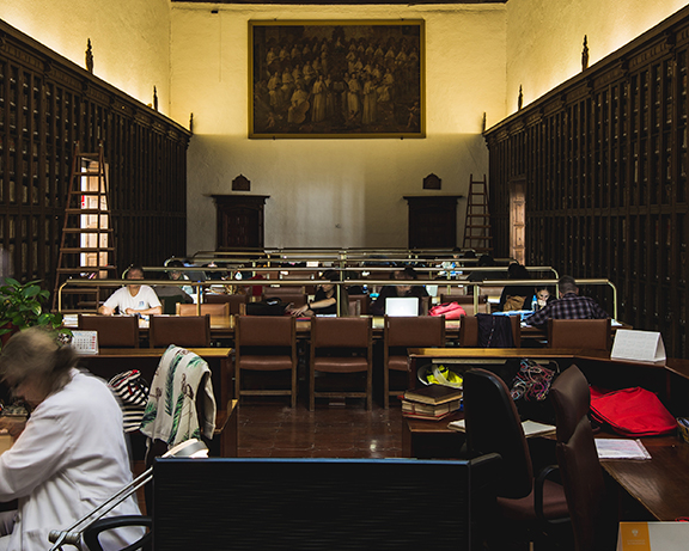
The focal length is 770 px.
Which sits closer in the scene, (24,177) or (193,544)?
(193,544)

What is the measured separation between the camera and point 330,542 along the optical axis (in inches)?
69.3

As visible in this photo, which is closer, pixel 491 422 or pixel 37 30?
pixel 491 422

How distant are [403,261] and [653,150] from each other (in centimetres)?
395

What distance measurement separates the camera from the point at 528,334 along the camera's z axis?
775cm

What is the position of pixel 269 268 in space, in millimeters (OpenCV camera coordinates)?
(-971, -101, 10029)

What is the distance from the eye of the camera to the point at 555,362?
550 cm

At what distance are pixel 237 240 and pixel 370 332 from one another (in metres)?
14.1

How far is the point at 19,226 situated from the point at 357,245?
12.4 meters

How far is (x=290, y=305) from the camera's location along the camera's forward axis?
981cm

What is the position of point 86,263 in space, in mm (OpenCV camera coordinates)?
(-4210, -203, 12588)

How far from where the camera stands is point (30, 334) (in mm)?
3107

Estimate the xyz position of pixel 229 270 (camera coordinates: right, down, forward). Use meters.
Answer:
(-1.55, -0.07, 10.34)

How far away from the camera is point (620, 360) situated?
16.5 ft

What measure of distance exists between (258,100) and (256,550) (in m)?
19.9

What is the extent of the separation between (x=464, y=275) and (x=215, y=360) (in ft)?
24.6

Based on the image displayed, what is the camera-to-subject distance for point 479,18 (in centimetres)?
2078

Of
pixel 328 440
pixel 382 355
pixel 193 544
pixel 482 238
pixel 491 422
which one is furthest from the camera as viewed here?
pixel 482 238

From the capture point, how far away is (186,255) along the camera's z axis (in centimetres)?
2106

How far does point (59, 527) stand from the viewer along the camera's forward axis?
294cm

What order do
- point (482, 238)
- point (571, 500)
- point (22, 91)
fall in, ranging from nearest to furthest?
point (571, 500) < point (22, 91) < point (482, 238)

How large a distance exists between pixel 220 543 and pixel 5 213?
337 inches

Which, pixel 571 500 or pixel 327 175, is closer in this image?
pixel 571 500
